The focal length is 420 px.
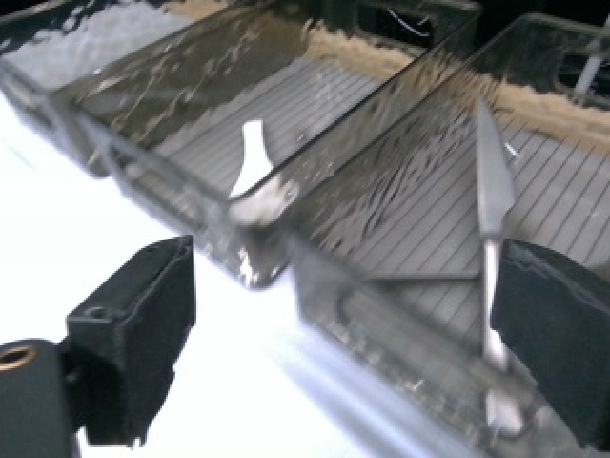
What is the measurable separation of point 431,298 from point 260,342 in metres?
0.098

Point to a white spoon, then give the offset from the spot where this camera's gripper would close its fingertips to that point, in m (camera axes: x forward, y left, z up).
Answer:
(252, 163), offset (0.190, 0.046, 0.055)

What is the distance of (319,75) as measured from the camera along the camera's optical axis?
40.4cm

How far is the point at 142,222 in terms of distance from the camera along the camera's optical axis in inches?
11.34

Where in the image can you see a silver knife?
[494,191]

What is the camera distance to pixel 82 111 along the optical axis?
0.807 feet

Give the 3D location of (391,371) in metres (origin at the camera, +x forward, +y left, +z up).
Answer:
(0.191, -0.040, -0.066)

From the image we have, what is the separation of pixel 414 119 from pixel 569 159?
0.146 m

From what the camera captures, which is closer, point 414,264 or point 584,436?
point 584,436

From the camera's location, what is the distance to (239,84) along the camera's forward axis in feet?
1.218

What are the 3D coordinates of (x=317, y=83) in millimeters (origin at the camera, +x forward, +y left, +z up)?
(393, -12, 139)

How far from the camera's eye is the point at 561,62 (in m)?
0.300

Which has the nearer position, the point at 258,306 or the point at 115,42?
the point at 258,306

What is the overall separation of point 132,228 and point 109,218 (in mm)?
23

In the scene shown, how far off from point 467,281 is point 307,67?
27.6cm

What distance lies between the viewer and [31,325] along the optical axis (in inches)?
9.45

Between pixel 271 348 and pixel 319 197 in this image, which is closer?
pixel 319 197

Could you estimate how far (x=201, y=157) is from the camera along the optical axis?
13.05 inches

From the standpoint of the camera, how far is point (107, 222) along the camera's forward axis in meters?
0.291
